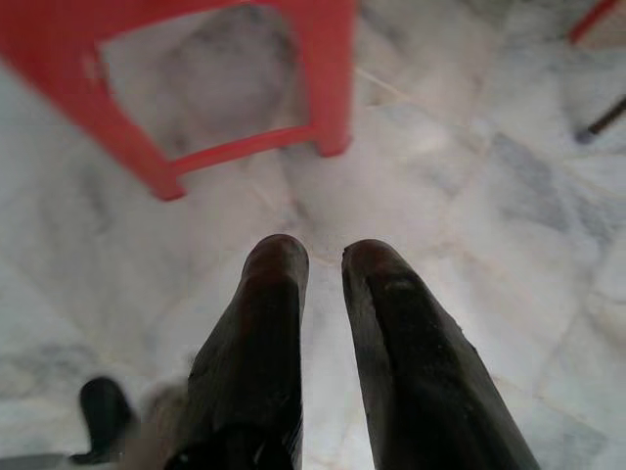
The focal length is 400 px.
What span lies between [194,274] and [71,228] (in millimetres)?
218

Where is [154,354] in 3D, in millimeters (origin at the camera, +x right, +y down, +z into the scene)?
(-258, 206, 646)

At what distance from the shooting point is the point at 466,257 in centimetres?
66.6

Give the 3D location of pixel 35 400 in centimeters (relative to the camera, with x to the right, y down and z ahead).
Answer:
(-44.8, 27.9, 64.1)

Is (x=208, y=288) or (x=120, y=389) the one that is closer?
(x=120, y=389)

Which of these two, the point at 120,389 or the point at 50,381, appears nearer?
the point at 120,389

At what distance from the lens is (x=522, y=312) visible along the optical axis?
66.5 cm

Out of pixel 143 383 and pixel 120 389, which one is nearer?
pixel 120 389

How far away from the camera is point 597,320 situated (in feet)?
2.19

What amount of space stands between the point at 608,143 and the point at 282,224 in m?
0.59

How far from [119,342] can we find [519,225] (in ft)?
2.29

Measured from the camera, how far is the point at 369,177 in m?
0.67

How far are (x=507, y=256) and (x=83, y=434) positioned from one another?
0.76 meters

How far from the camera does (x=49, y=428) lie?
0.64 metres

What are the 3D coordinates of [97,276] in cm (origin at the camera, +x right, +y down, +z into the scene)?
(-35.3, 7.8, 65.0)

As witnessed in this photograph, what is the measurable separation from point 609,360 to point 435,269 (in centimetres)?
33.6

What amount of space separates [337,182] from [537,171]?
0.35m

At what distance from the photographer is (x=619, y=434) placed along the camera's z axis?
658 millimetres

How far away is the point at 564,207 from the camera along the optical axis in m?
0.68

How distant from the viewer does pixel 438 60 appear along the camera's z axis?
2.292ft

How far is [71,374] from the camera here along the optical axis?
0.64 metres
